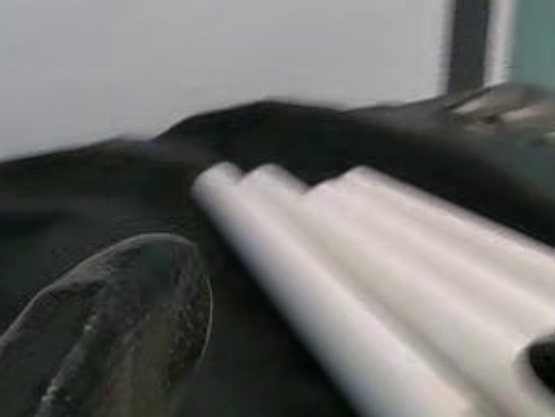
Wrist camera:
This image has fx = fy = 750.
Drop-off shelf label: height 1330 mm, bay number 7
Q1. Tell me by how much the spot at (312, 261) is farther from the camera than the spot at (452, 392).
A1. 9.2 centimeters

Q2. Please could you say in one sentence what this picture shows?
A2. It is a blurry close-up of long white tube-like shapes next to each other in front of something dark, with a transparent rounded shape at the lower left.

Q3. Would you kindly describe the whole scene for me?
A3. Several long, white, rounded shapes lie side by side and extend towards the lower right, against a dark material. A clear, shiny, rounded shape is at the lower left, and a pale plain surface fills the top. The picture is rather blurry.

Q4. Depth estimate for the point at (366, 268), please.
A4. 34.5 centimeters

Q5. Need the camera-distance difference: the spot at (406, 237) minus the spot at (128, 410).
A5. 29.8 centimeters

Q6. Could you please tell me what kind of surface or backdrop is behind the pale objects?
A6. They are in front of a dark, black-looking material, with a pale plain surface behind it.

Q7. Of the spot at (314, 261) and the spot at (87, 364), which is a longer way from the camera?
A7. the spot at (314, 261)

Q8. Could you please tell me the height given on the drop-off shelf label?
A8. 1330 mm

